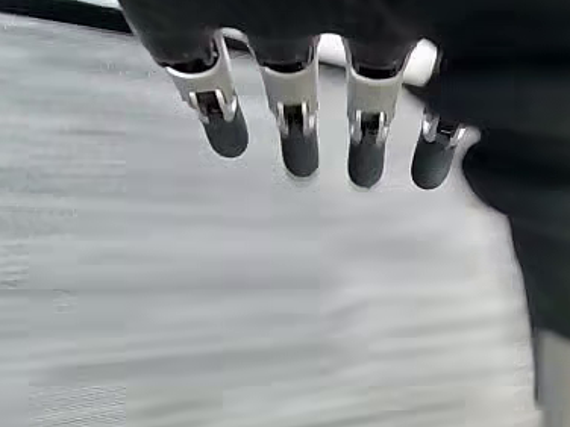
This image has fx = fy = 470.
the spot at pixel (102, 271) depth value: 26 inches
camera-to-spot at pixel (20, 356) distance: 23 inches
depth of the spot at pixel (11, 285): 25 inches
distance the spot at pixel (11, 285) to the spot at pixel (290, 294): 14 inches
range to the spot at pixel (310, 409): 25 inches
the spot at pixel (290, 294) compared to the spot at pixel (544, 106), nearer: the spot at pixel (544, 106)
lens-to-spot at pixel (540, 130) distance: 3 inches
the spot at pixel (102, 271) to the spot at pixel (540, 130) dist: 26 inches
